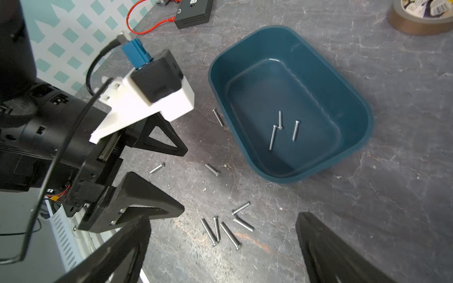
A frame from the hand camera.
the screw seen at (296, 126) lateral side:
right
